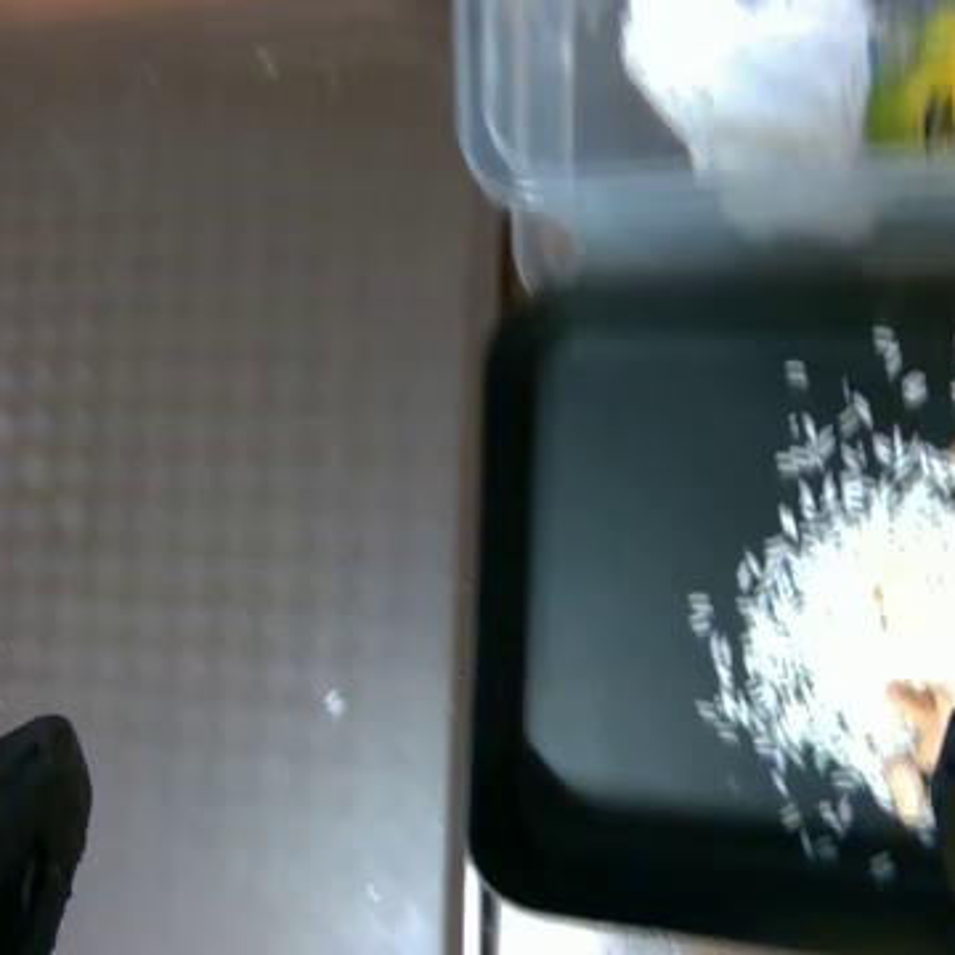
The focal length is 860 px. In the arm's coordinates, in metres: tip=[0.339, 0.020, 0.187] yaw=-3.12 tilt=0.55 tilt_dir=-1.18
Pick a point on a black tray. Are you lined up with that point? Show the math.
Black tray: at (640, 399)
Going straight down, the gripper lands at: (619, 625)
Offset right in the image ≈ 0.008 m
Offset up in the image ≈ 0.074 m
Image right, in the arm's axes = (cos(yaw), sin(yaw)) = (cos(-3.12), sin(-3.12)) = (-1.000, -0.022)
Image up, in the arm's axes = (-sin(yaw), cos(yaw)) = (0.022, -1.000)
Move = offset right · image right + offset up · image up = 0.008 · (-1.000, -0.022) + 0.074 · (0.022, -1.000) = (-0.006, -0.074) m
Target = tip + move = (0.339, 0.020) + (-0.006, -0.074) = (0.333, -0.054) m
Distance to move = √((-0.006)² + (-0.074)²) = 0.074 m
Lined up (within 0.02 m)? 0.074 ≥ 0.02, so no
